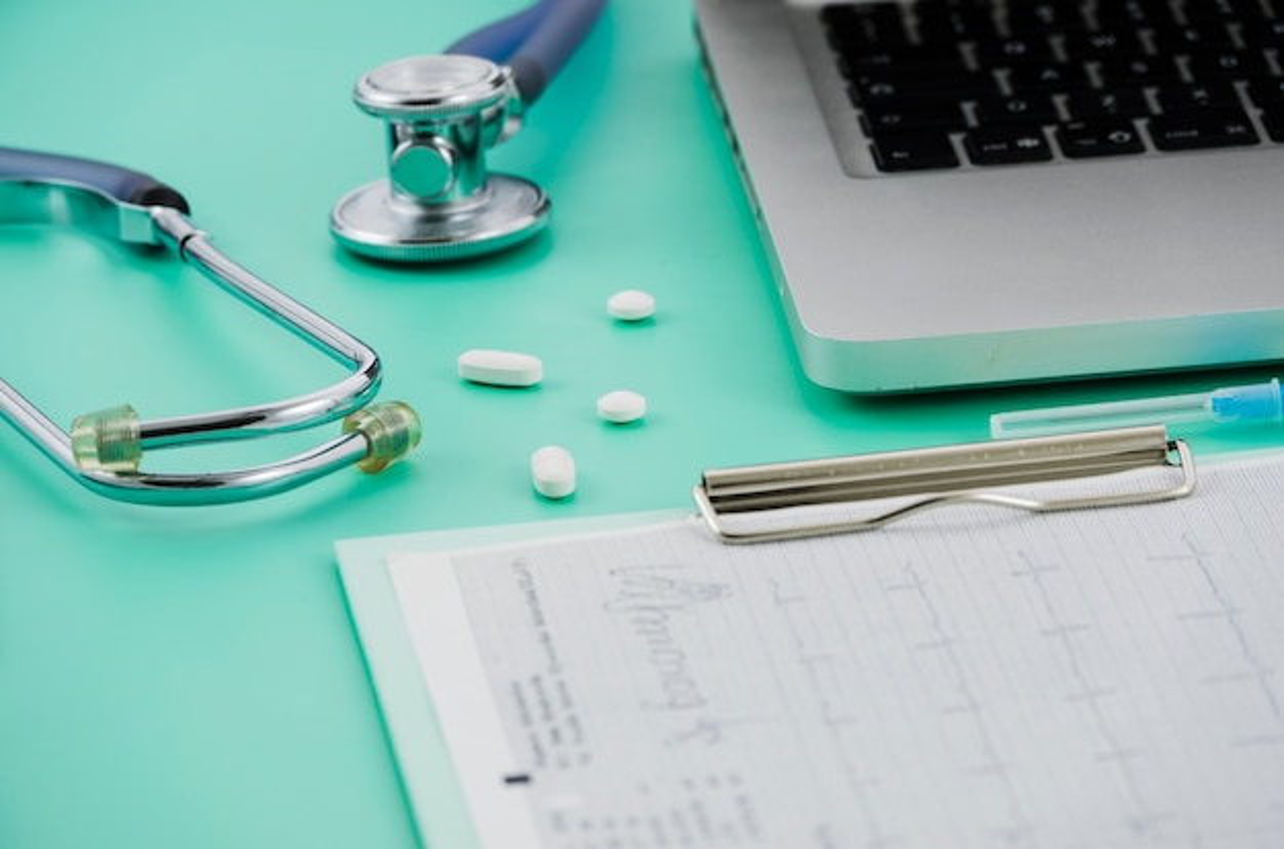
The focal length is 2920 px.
what length is the white pill near <501, 368>
Use a full sentence. The longest side of the white pill near <501, 368> is approximately 1.9cm.
What does the white pill near <501, 368> measure across? Tell me briefly. The white pill near <501, 368> is roughly 0.8cm across.
I'm trying to tell which is farther from the camera, the stethoscope chest piece near <439, 165> or the stethoscope ear tip near <384, 433>. Use a full sentence. Between the stethoscope chest piece near <439, 165> and the stethoscope ear tip near <384, 433>, the object deeper in the scene is the stethoscope chest piece.
Estimate the actual length of the metal clipboard clip near <940, 478>. Use a full sentence. The physical length of the metal clipboard clip near <940, 478> comes to roughly 10.4cm.
How long would a straight line from the stethoscope ear tip near <384, 433> to the stethoscope chest piece near <439, 165> be? Use a full sentence. The 3D distance between the stethoscope ear tip near <384, 433> and the stethoscope chest piece near <439, 165> comes to 11.8cm.
